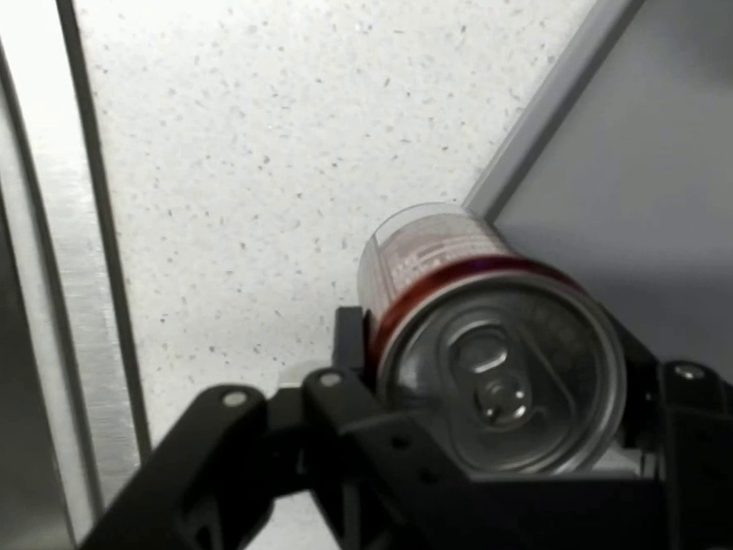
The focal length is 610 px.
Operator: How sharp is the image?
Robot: Slightly soft and blurry
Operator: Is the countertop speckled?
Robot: Yes, the pale countertop has small specks all over it.
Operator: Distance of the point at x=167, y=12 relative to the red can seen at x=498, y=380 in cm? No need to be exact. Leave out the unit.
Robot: 22
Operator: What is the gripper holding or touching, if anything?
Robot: A drinks can with a red rim band is between the gripper's black fingers.
